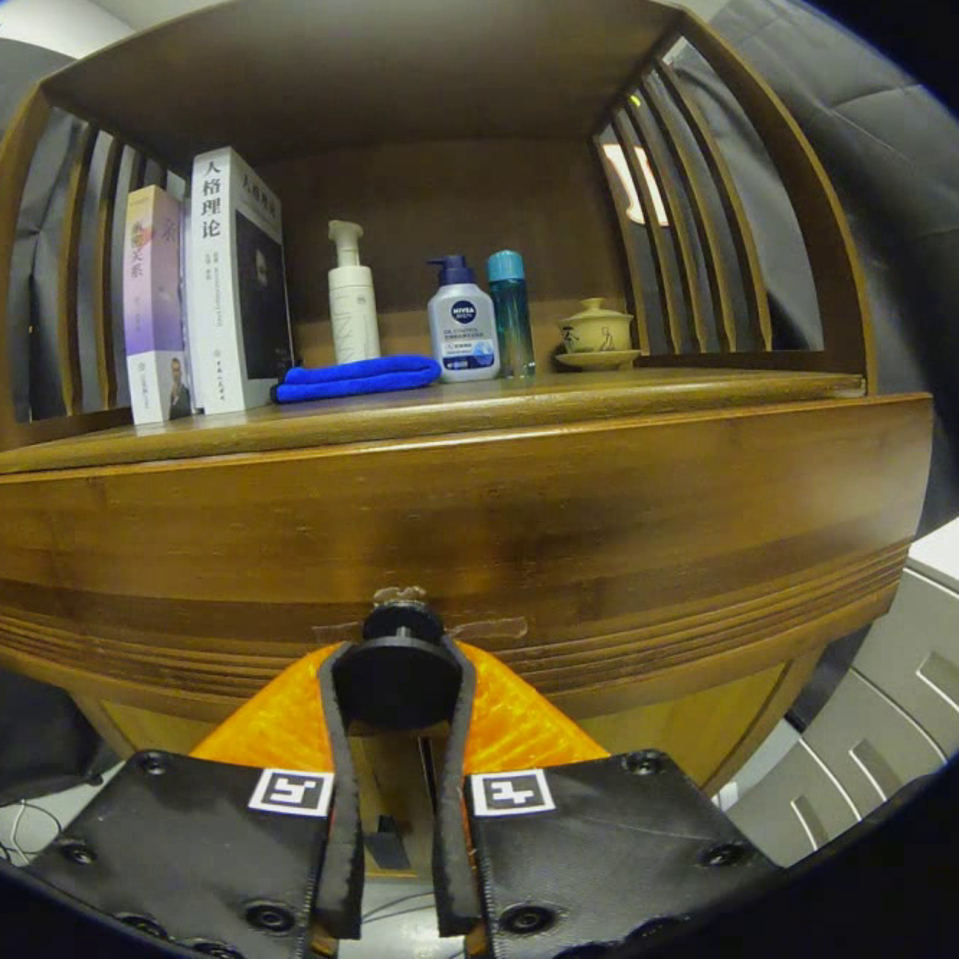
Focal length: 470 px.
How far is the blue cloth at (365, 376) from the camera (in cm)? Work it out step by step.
Actual span ≈ 13.4 cm
Opposite edges: (278, 387), (440, 367)
Apparent span = √((440 − 278)² + (387 − 367)²) = 163 px
Depth = focal length × actual span ÷ apparent span = 470 × 13.4 ÷ 163 = 38.6 cm
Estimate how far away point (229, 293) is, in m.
0.324
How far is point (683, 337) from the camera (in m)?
0.396
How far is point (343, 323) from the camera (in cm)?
42.5
